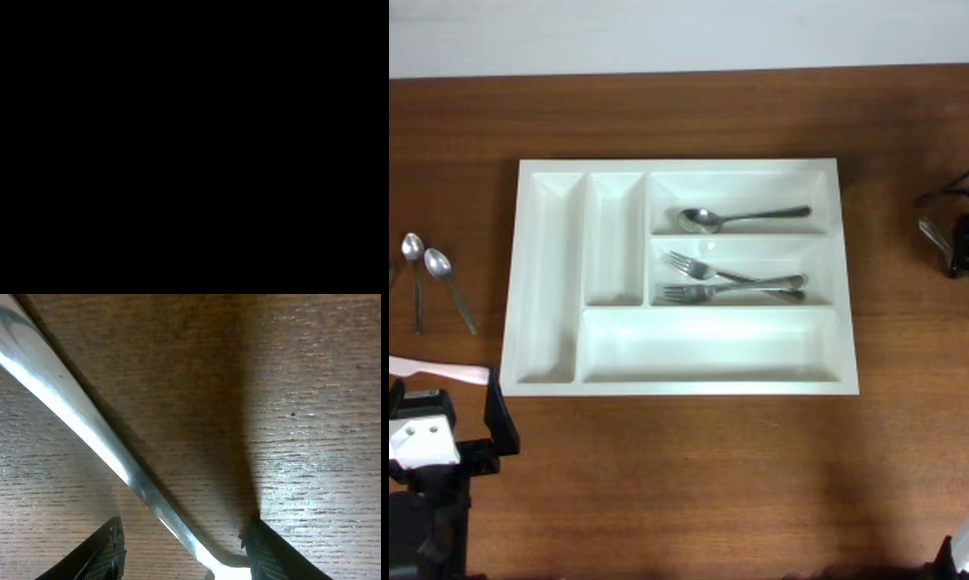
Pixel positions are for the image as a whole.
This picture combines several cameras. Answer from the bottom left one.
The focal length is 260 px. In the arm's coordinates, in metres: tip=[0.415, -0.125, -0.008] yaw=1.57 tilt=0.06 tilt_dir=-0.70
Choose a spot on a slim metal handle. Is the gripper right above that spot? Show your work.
Slim metal handle: at (75, 413)
Spot straight below the gripper: (183, 525)
Offset right in the picture ≈ -0.033 m
Offset up in the picture ≈ 0.045 m
Picture right, in the arm's axes = (cos(yaw), sin(yaw)) = (cos(1.57), sin(1.57)) = (0.001, 1.000)
Picture up, in the arm's axes = (-sin(yaw), cos(yaw)) = (-1.000, 0.001)
Move = offset right · picture right + offset up · picture up = -0.033 · (0.001, 1.000) + 0.045 · (-1.000, 0.001) = (-0.045, -0.033) m
New position = tip + move = (0.415, -0.125) + (-0.045, -0.033) = (0.370, -0.158) m
Distance to move = √((-0.045)² + (-0.033)²) = 0.056 m
Lined up (within 0.02 m)? 0.056 ≥ 0.02, so no
